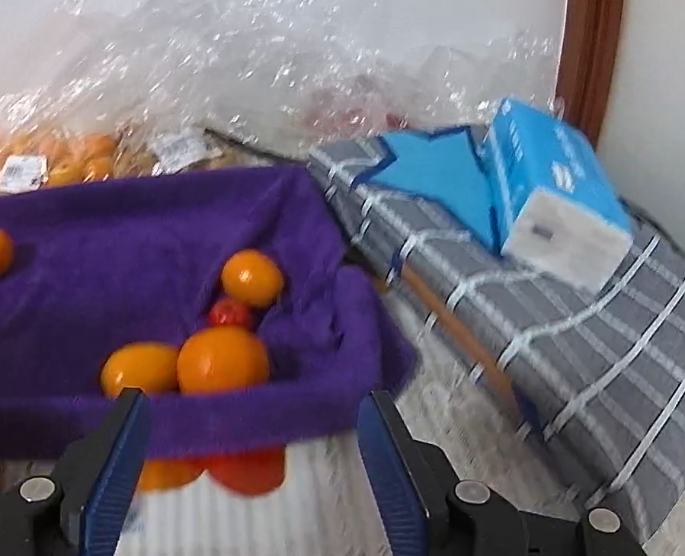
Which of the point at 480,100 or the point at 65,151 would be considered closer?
the point at 65,151

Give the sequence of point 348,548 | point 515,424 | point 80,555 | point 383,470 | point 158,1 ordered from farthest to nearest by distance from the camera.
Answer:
1. point 158,1
2. point 515,424
3. point 348,548
4. point 383,470
5. point 80,555

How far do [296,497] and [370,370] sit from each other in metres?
0.067

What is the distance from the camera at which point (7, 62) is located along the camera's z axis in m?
0.364

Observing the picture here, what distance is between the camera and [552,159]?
0.294m

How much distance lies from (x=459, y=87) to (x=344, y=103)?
142 millimetres

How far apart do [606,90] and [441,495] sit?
1.990 ft

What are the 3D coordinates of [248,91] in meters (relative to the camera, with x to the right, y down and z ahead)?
(-0.083, -0.175, 0.408)

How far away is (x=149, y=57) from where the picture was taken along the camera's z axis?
0.389 m

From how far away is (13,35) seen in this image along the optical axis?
352 mm

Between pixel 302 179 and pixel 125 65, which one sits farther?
pixel 125 65

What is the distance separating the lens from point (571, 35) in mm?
496

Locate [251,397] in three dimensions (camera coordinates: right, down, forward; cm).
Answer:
(-3.8, 5.1, 19.3)

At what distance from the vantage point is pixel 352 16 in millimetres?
418

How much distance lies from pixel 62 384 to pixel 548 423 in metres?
0.252

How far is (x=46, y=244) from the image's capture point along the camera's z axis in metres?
0.304

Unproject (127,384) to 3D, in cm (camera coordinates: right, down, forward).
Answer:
(-9.8, 5.0, 19.7)

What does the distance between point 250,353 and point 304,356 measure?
46mm

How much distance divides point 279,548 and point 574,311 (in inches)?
8.85

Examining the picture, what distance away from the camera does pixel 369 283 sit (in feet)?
0.832

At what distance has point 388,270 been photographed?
296mm

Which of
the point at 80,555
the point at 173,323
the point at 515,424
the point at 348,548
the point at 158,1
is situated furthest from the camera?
the point at 158,1

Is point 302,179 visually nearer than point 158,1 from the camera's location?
Yes
